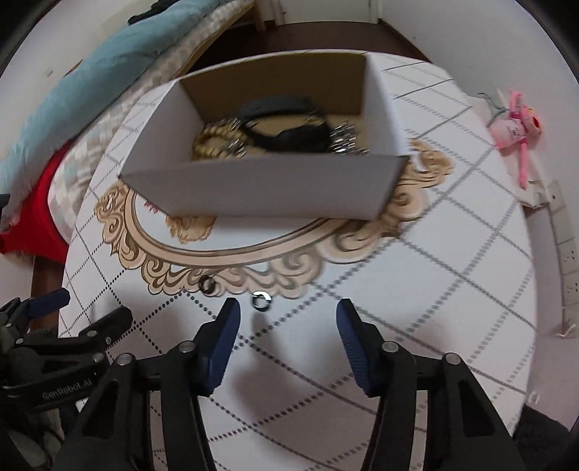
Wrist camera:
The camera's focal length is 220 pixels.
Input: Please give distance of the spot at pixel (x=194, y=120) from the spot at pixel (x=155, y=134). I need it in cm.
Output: 6.2
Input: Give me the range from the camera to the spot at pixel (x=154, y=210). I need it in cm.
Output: 18.8
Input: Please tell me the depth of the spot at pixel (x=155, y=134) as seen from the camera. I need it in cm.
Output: 14.2
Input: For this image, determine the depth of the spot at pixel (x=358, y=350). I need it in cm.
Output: 7.9
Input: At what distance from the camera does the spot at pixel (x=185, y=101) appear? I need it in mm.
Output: 169
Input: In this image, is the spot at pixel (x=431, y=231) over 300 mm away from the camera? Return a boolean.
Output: false
